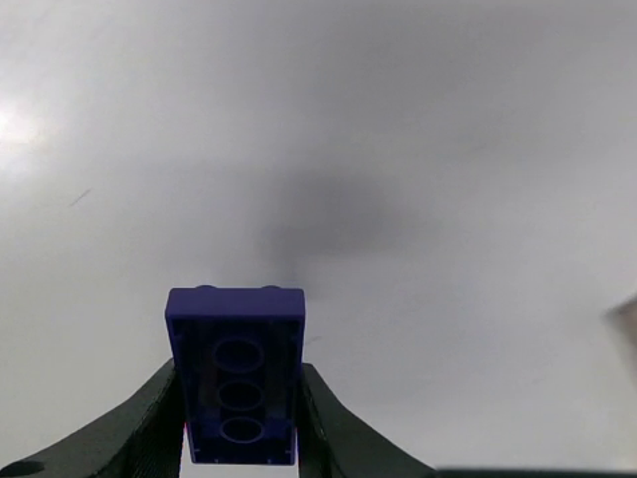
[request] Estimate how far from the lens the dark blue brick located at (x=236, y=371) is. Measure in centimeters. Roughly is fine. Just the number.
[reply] 12
